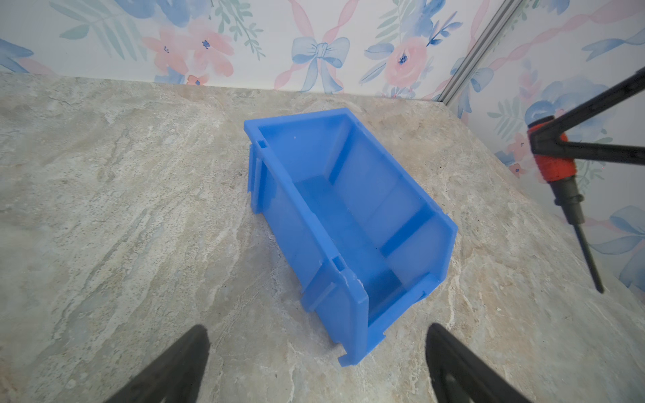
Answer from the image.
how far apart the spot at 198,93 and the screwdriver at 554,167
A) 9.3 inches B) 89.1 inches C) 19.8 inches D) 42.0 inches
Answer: C) 19.8 inches
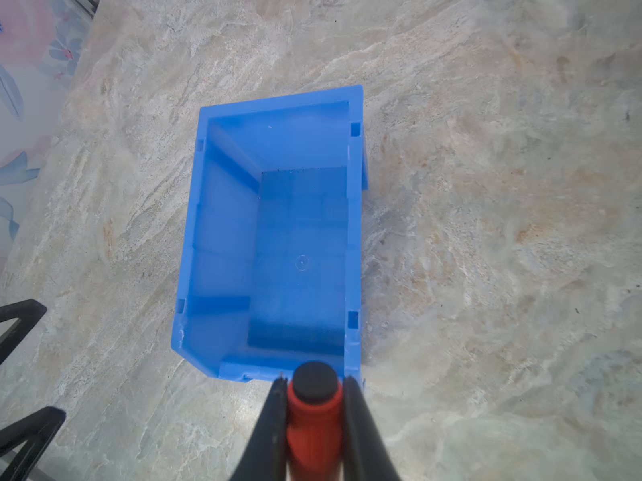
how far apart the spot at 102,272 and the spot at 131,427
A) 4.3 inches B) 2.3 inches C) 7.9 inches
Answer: C) 7.9 inches
